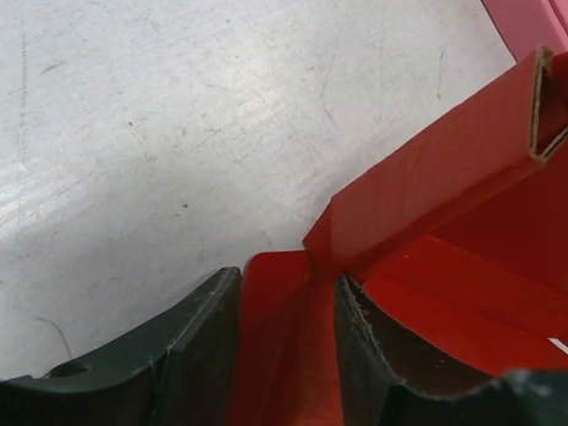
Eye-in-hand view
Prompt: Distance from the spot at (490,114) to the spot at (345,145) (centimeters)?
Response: 7.8cm

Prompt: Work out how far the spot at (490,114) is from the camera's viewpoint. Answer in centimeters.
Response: 10.4cm

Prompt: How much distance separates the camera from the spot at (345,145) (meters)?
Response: 0.179m

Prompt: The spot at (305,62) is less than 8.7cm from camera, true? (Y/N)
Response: N

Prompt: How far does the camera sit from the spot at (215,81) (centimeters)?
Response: 15.9cm

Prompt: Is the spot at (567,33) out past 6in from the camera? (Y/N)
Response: Y

